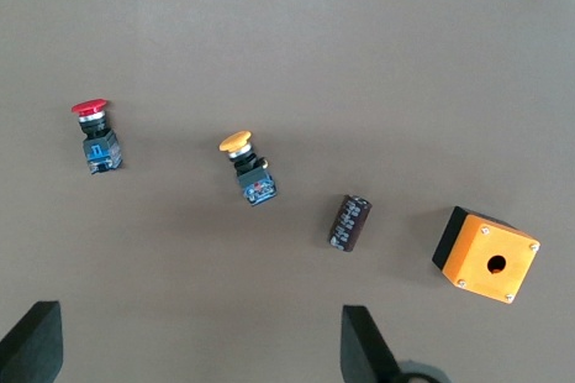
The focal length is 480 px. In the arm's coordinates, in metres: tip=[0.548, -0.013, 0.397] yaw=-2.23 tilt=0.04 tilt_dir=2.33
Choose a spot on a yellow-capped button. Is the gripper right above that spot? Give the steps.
Yellow-capped button: at (232, 143)
Where the gripper would land: (226, 145)
Gap right in the image ≈ 0.007 m
Gap up in the image ≈ 0.002 m
Image right, in the arm's axes = (cos(yaw), sin(yaw)) = (cos(-2.23), sin(-2.23)) = (-0.612, -0.790)
Image up, in the arm's axes = (-sin(yaw), cos(yaw)) = (0.790, -0.612)
Move = gap right × image right + gap up × image up = 0.007 × (-0.612, -0.790) + 0.002 × (0.790, -0.612) = (-0.003, -0.007) m
Goal = tip + move = (0.548, -0.013) + (-0.003, -0.007) = (0.545, -0.020) m
Length of the move = √((-0.003)² + (-0.007)²) = 0.008 m
Lined up (within 0.02 m)? 0.008 < 0.02, so yes
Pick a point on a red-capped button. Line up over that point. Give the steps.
Red-capped button: at (93, 106)
Where the gripper would land: (226, 145)
Gap right in the image ≈ -0.143 m
Gap up in the image ≈ 0.045 m
Image right, in the arm's axes = (cos(yaw), sin(yaw)) = (cos(-2.23), sin(-2.23)) = (-0.612, -0.790)
Image up, in the arm's axes = (-sin(yaw), cos(yaw)) = (0.790, -0.612)
Move = gap right × image right + gap up × image up = -0.143 × (-0.612, -0.790) + 0.045 × (0.790, -0.612) = (0.123, 0.085) m
Goal = tip + move = (0.548, -0.013) + (0.123, 0.085) = (0.671, 0.072) m
Length of the move = √(0.123² + 0.085²) = 0.150 m
Lined up before the move (within 0.02 m)? 0.150 ≥ 0.02, so no
